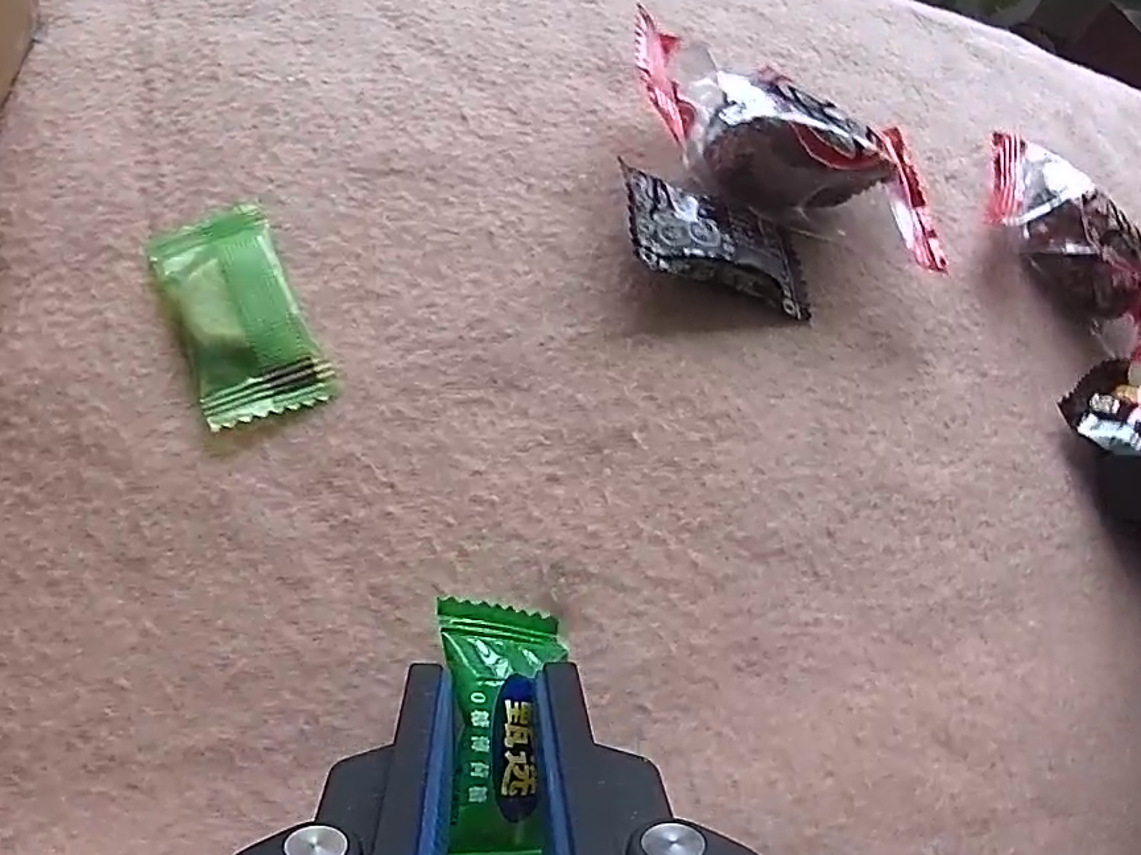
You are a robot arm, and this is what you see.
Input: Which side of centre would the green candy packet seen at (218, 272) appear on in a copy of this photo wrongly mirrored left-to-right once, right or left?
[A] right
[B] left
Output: [A]
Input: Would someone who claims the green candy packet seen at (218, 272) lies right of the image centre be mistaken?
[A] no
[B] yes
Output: [B]
